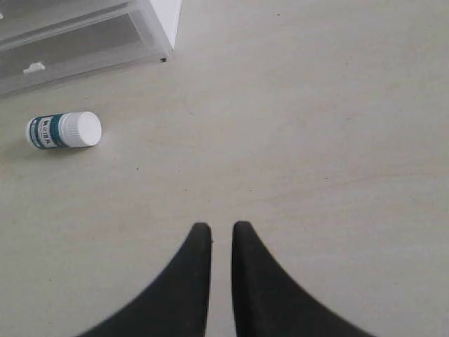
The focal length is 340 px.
open gripper how much for the bottle? I need it in mm.
approximately 36 mm

What's the physical length of the bottle? I need it in mm.
approximately 77 mm

What distance is the bottle from the camera at? I need it in mm.
approximately 354 mm

